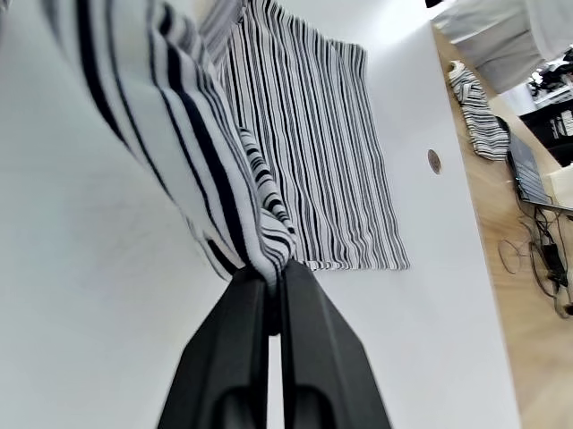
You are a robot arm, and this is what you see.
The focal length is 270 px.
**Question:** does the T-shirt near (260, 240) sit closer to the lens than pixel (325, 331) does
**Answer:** nope

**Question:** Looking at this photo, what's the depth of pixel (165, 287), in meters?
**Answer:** Depth: 0.190 meters.

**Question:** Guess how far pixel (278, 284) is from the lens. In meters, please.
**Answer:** It's 0.082 meters away.

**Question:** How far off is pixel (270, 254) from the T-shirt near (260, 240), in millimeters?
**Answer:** About 6 millimeters, straight-line.

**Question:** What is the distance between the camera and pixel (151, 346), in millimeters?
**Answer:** Close to 179 millimeters.

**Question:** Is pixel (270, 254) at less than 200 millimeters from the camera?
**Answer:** yep

